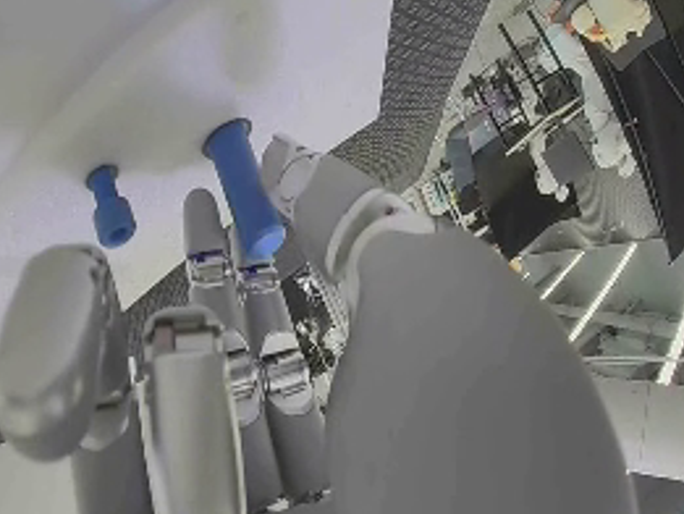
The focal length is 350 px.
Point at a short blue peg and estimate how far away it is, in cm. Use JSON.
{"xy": [114, 205], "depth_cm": 9.6}
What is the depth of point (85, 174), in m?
0.10
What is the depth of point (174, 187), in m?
0.14
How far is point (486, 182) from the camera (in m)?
2.62
